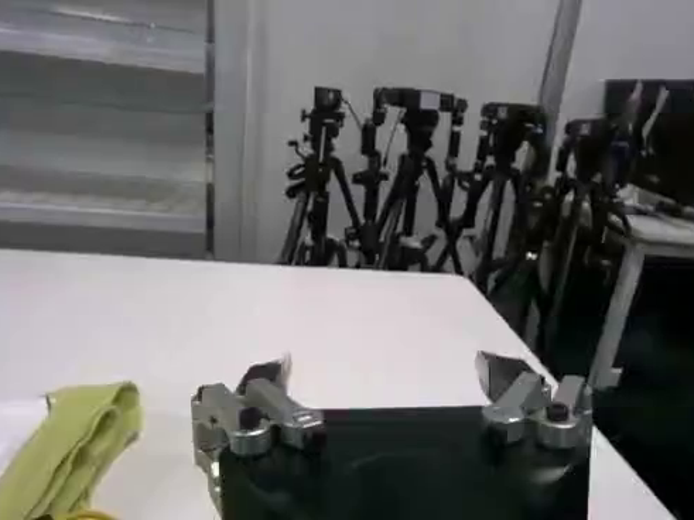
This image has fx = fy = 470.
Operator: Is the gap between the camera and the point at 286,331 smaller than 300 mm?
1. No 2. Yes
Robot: 1.
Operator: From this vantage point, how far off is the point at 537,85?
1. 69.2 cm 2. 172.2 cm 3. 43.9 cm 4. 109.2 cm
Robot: 2.
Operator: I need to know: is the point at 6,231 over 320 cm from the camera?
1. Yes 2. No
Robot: 2.
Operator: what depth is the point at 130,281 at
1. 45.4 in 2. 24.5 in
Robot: 2.
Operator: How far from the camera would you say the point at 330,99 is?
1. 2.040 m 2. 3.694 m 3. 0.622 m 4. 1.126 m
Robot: 4.
